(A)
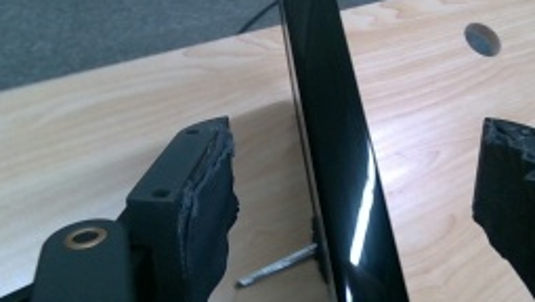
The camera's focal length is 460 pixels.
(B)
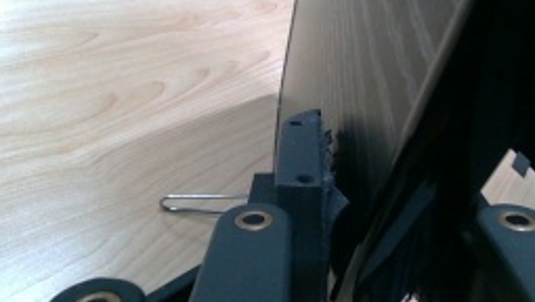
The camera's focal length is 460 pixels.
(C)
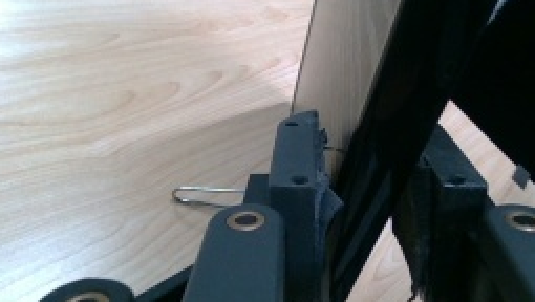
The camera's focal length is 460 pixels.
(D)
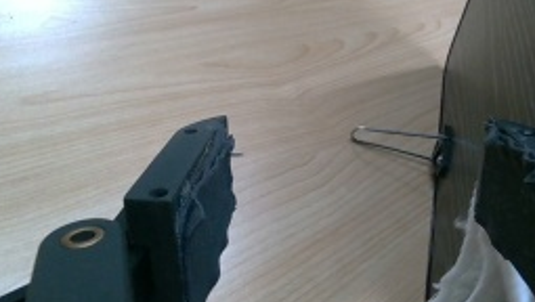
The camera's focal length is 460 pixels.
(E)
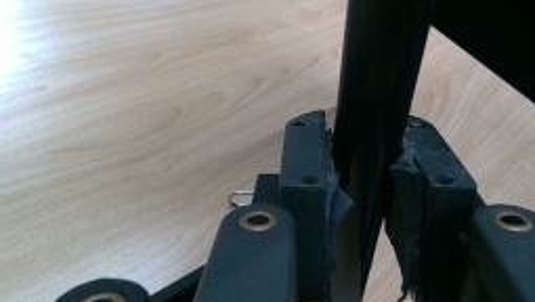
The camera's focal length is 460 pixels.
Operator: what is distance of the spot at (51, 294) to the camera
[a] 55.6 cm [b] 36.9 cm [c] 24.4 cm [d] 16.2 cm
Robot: c
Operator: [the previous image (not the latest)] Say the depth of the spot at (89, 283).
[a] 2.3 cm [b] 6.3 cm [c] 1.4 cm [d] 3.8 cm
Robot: b
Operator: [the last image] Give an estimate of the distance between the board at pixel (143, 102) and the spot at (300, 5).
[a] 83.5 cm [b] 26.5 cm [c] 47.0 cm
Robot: b
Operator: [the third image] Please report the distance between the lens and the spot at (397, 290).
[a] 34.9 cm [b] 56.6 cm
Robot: a
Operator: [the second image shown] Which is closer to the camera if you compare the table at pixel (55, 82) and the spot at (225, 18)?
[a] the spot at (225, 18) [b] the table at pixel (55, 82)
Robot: b
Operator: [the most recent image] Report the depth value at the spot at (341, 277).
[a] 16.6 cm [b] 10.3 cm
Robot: b
